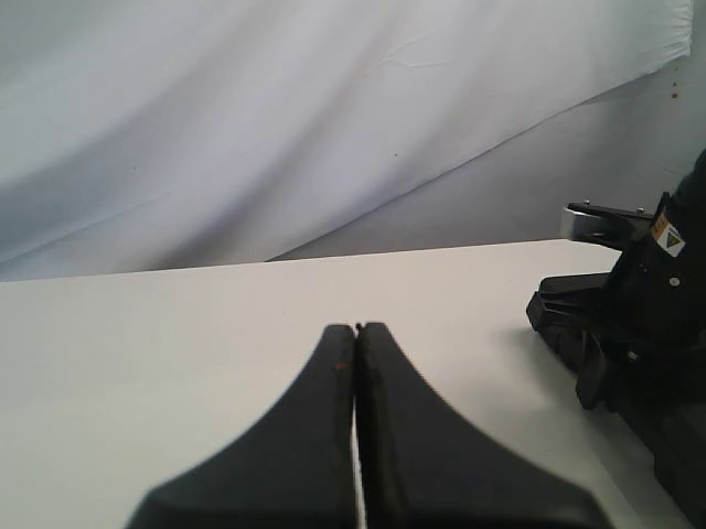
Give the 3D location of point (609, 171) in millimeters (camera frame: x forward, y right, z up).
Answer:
(1003, 473, 126)

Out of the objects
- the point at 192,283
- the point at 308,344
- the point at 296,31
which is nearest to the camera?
the point at 308,344

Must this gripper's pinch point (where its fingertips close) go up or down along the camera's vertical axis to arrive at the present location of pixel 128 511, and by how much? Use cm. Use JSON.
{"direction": "down", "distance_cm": 14.5}

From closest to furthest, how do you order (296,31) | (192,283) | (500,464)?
(500,464), (192,283), (296,31)

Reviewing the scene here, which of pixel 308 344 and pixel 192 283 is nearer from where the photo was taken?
pixel 308 344

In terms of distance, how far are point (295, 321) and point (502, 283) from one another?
0.240 meters

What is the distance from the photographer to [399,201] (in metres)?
0.966

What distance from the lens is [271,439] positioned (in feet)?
0.233

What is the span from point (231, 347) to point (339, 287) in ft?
0.506

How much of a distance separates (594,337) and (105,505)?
1.199 ft

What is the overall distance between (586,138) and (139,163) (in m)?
0.758

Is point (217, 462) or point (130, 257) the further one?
point (130, 257)

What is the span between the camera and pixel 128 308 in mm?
610

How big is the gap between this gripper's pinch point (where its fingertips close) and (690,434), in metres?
0.292

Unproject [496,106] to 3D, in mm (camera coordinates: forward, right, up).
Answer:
(923, 247, 227)

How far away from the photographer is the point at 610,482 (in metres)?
0.360

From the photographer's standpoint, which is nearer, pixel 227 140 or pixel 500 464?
pixel 500 464

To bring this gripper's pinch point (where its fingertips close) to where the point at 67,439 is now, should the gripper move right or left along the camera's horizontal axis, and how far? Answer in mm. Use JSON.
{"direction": "left", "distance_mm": 219}

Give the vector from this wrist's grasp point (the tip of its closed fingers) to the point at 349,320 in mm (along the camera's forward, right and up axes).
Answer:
(441, -4, -51)

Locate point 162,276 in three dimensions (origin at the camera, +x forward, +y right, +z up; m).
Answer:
(0.681, -0.236, -0.045)

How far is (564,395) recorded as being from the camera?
44.1cm

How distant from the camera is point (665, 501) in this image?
13.50 inches

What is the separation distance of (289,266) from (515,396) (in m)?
0.340

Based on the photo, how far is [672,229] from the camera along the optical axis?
12.96 inches

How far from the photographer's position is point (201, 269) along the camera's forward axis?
69.3 centimetres

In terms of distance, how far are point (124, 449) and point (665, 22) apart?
37.86 inches

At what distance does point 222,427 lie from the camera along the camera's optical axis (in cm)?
42.5
